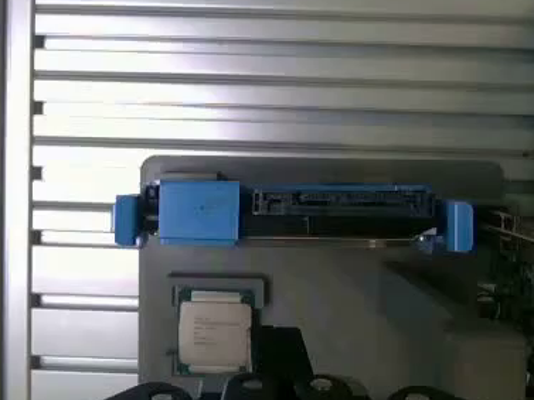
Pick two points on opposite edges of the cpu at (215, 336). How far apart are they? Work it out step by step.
Actual span ≈ 4.2 cm
Endpoints: (215, 301), (215, 373)
Span in pixels = 373 - 301 = 72 px
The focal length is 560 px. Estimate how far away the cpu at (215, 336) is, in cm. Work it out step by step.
Depth = focal length * actual span / span in pixels = 560 * 4.2 / 72 = 32.7 cm
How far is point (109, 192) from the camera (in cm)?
34.1
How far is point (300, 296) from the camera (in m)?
0.334
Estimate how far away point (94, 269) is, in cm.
34.3
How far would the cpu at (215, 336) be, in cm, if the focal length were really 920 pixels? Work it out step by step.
Depth = focal length * actual span / span in pixels = 920 * 4.2 / 72 = 53.7 cm
